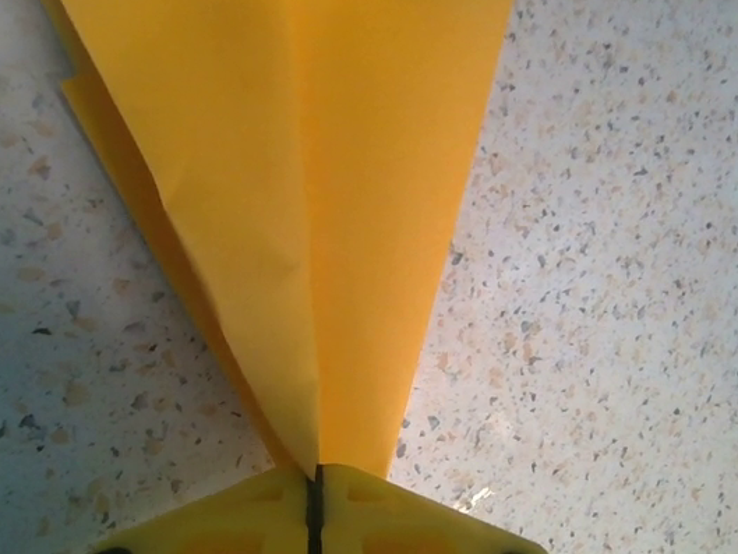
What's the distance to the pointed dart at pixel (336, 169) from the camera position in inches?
4.0 in.
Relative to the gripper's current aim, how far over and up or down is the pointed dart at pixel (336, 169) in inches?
0.1 in to the right / 1.9 in up.
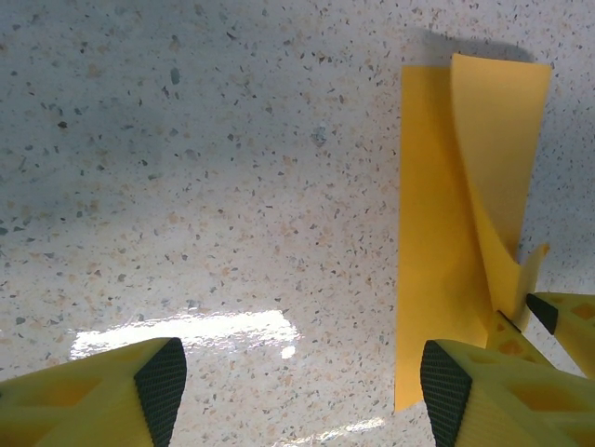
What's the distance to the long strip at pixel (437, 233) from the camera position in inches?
8.1 in.
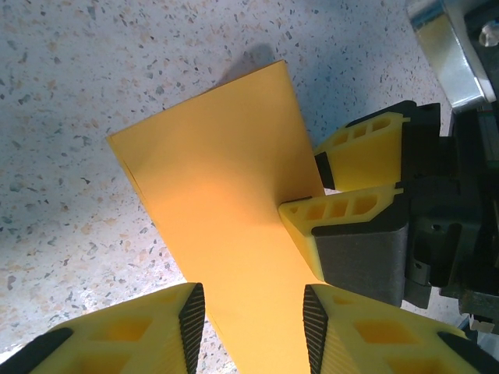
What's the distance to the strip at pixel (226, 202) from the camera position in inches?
6.1 in.
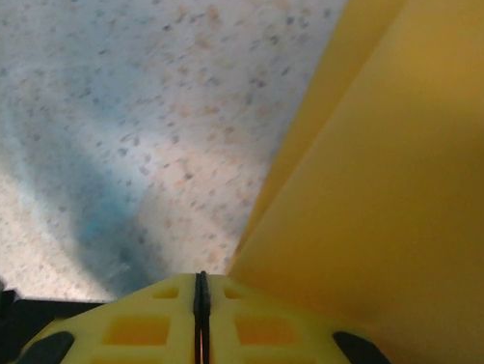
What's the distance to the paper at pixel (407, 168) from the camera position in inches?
2.2 in.
